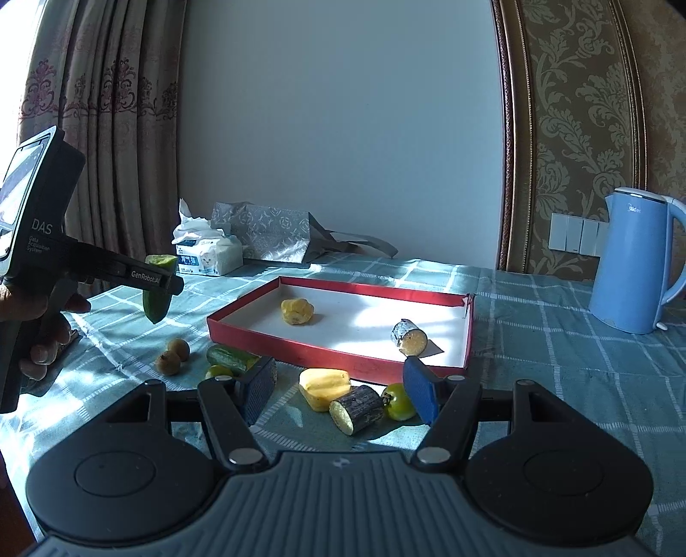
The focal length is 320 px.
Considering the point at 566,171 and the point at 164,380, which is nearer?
the point at 164,380

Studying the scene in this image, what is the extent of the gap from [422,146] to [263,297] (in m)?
0.604

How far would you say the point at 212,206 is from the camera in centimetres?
118.4

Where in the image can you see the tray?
[300, 343]

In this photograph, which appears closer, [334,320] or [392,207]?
[334,320]

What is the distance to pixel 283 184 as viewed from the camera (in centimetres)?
101.7

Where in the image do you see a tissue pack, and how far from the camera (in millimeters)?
(208, 253), 635 millimeters

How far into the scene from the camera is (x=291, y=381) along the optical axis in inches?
12.53

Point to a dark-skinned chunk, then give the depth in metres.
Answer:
[357, 409], 0.240 metres

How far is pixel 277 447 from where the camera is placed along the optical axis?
0.759 ft

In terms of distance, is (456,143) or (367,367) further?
(456,143)

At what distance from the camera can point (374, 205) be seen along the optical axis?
907mm

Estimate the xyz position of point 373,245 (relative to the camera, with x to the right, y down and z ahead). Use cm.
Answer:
(8.2, -9.8, 78.9)

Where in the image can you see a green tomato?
[399, 401]

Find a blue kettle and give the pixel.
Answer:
(635,261)

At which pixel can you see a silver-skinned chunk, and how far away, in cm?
[410,336], 34.4 cm

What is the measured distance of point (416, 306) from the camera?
457 millimetres

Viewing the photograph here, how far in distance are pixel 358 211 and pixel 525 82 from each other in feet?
1.980

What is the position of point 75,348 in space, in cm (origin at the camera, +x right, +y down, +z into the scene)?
(-39.1, 9.3, 34.7)

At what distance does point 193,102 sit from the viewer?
1073 millimetres

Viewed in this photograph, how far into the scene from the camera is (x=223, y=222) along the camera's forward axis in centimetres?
74.4

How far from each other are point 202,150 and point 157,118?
260 mm

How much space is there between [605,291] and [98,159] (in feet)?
4.702
